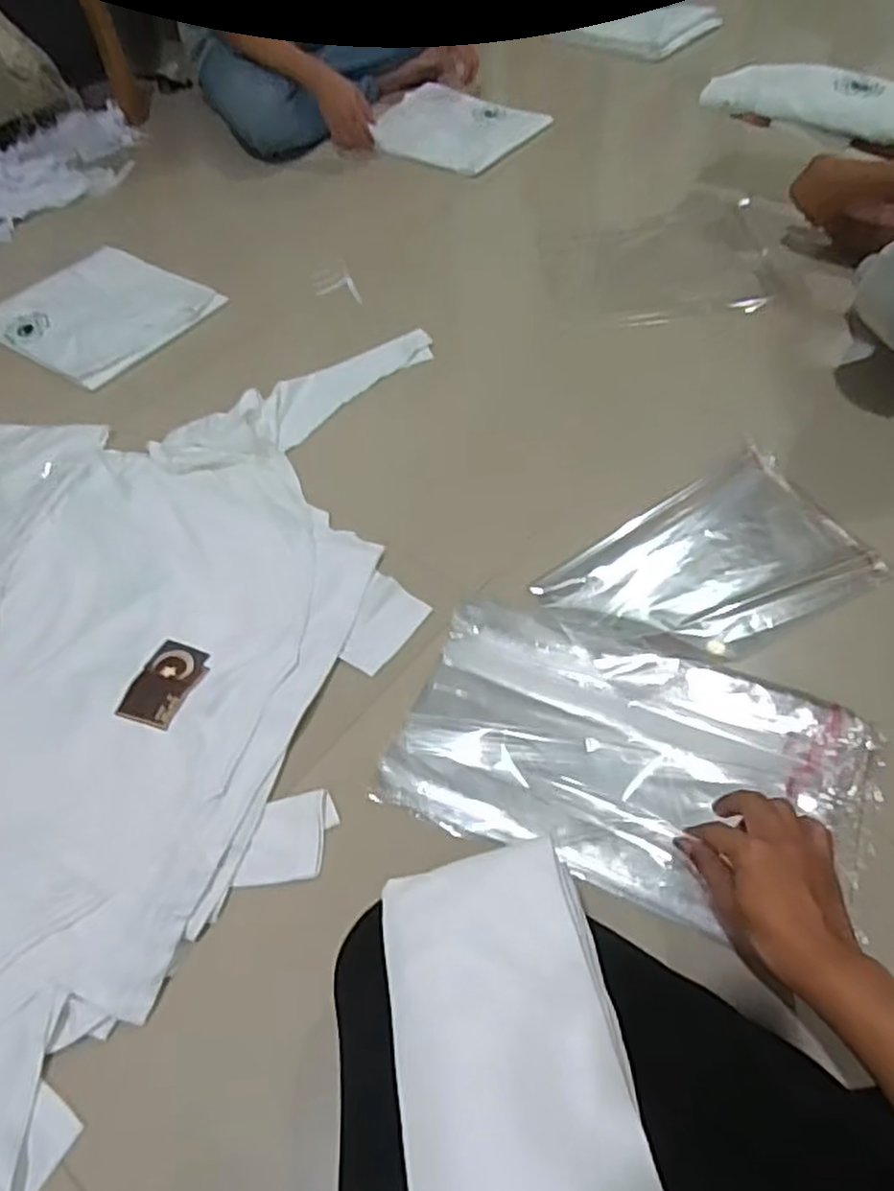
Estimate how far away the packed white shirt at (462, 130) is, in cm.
152.8
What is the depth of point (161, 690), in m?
0.751
